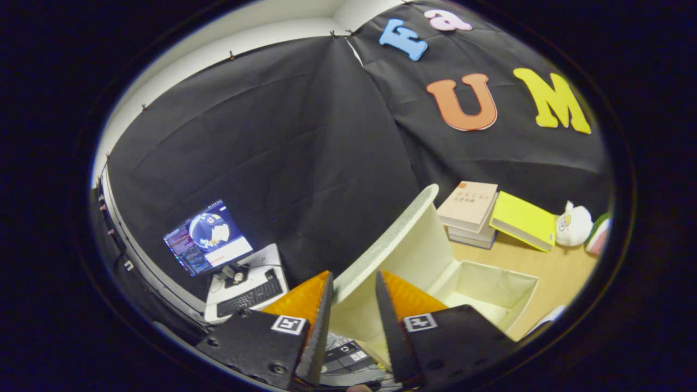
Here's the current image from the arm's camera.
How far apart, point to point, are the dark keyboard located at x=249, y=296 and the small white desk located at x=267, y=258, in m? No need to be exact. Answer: Approximately 0.29 m
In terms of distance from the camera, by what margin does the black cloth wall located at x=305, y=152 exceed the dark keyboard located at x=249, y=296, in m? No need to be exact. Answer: Approximately 0.31 m
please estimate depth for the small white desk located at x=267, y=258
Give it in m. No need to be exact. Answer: Approximately 0.81 m
